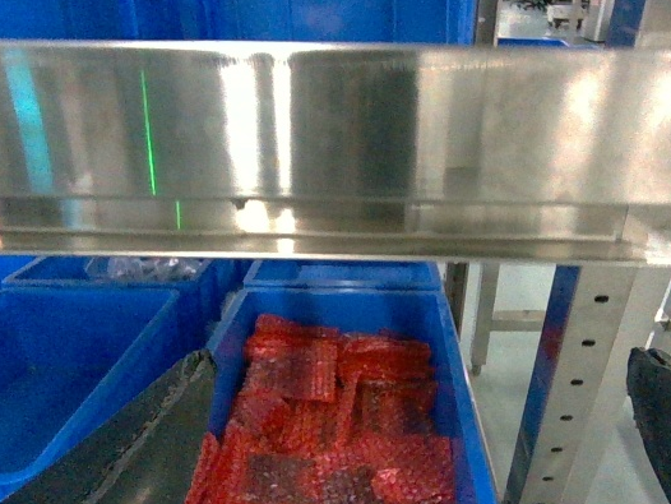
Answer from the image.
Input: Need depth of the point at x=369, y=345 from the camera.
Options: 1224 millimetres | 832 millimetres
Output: 832 millimetres
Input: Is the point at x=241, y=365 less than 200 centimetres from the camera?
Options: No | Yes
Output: Yes
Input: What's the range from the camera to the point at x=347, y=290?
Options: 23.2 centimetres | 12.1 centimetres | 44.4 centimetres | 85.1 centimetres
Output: 85.1 centimetres
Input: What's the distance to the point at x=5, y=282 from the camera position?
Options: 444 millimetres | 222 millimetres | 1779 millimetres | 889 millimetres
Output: 889 millimetres
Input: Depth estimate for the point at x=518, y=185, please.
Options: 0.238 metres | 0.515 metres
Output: 0.238 metres
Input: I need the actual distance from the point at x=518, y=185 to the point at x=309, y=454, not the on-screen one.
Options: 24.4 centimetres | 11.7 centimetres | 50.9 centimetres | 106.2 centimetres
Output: 50.9 centimetres
